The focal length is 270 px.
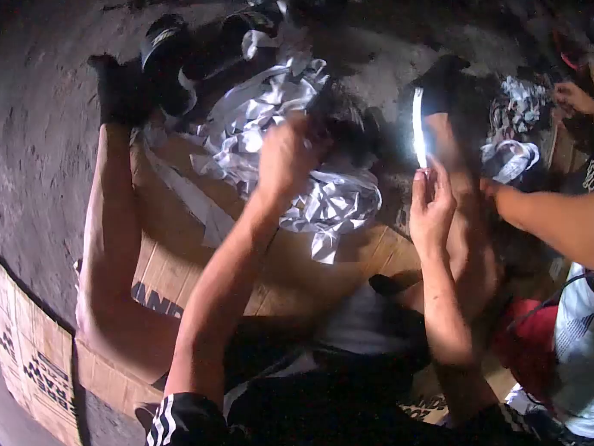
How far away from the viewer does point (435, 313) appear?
358 millimetres

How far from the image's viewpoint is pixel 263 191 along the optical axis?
1.153ft

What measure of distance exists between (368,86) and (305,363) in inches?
24.41

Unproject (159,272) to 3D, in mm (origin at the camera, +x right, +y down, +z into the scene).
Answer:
(-306, 105, 524)

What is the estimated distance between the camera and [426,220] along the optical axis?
36.5cm

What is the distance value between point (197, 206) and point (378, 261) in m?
0.414

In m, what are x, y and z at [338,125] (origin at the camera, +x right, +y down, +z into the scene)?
(0.089, -0.216, 0.555)

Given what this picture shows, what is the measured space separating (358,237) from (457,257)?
217 millimetres

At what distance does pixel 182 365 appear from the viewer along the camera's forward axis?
263 millimetres

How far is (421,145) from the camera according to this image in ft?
1.279

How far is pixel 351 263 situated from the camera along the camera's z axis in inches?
22.31

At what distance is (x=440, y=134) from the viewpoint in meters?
0.511

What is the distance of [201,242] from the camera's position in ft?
1.722

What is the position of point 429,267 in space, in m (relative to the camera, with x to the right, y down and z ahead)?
(0.205, 0.069, 0.372)

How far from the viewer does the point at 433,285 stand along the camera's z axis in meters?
0.366
